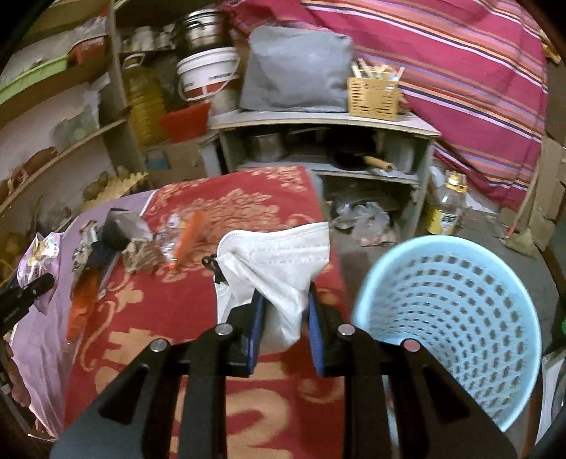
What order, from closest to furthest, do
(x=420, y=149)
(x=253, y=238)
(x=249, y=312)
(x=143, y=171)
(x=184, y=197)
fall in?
(x=249, y=312), (x=253, y=238), (x=184, y=197), (x=420, y=149), (x=143, y=171)

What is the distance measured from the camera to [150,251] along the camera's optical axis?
250 millimetres

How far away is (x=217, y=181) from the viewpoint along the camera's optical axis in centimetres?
43.0

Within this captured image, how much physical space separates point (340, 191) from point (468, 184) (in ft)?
2.602

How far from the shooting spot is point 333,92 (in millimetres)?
600

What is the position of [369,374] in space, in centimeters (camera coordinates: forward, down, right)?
(5.2, 4.4, 2.6)

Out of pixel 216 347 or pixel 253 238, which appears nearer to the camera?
pixel 216 347

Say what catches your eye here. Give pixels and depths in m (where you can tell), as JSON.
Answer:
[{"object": "white face mask", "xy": [279, 254], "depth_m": 0.129}, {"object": "orange wrapper", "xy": [83, 300]}, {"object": "bottle", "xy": [448, 205], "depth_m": 0.774}, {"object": "light blue perforated basket", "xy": [456, 311], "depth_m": 0.244}]

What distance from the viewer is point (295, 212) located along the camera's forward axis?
0.319 m

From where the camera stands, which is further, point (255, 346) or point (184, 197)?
point (184, 197)

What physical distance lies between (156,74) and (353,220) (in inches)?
45.87

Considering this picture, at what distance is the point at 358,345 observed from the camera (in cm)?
6.7

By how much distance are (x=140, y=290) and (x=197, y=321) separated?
10.8cm

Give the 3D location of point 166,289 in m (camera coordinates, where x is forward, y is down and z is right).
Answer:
(0.234, 0.071, -0.145)

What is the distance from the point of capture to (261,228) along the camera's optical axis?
29.9 cm

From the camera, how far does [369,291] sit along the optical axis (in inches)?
7.11

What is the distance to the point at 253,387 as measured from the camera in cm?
14.4

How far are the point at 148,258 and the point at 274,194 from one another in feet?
0.741
